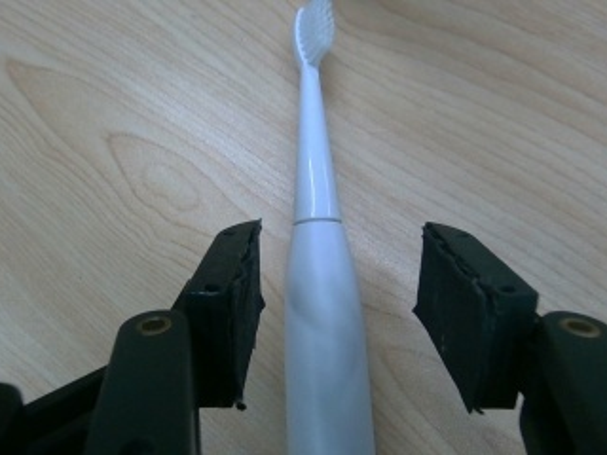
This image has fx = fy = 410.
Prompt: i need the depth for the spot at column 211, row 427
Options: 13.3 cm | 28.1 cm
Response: 13.3 cm

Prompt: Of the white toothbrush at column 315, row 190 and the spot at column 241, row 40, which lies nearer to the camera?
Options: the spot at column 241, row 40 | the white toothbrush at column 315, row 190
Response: the white toothbrush at column 315, row 190

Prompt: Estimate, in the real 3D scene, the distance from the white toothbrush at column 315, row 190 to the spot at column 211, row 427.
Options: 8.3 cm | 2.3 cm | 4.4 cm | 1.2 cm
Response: 8.3 cm

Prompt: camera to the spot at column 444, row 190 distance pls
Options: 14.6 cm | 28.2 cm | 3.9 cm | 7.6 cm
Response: 14.6 cm

